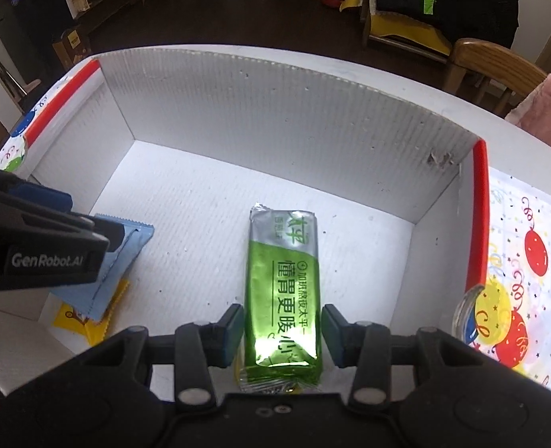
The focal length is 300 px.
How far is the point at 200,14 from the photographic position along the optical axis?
1826mm

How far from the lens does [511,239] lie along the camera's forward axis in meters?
0.216

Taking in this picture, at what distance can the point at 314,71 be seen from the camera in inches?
5.89

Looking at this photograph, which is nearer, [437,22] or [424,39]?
[437,22]

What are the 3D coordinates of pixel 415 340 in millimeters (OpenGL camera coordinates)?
(46, -38, -85)

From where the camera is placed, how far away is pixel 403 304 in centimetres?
17.9

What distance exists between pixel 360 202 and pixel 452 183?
0.080m

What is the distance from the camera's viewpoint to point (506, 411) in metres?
0.037

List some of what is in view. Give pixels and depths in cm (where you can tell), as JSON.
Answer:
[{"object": "green biscuit pack", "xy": [284, 289], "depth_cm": 17.2}, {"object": "light-blue sachet", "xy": [123, 265], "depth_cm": 19.1}, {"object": "balloon-print cloth", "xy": [546, 273]}, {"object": "white corrugated cardboard box", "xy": [274, 102], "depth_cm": 17.7}, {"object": "wooden chair", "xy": [498, 70], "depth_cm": 38.6}, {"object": "yellow wrapper", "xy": [87, 321], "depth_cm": 17.1}]

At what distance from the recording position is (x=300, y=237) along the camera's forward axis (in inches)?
7.34

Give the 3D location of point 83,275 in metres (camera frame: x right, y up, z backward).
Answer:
(-0.078, -0.020, -0.101)

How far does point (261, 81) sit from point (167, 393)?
0.685ft

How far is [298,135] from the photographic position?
195 millimetres

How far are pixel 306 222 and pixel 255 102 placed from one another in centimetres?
8.5

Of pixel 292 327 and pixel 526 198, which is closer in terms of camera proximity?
pixel 292 327

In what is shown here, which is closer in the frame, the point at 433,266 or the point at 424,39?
the point at 433,266

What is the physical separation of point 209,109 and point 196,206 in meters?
0.078

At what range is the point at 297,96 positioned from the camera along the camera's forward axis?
167 mm
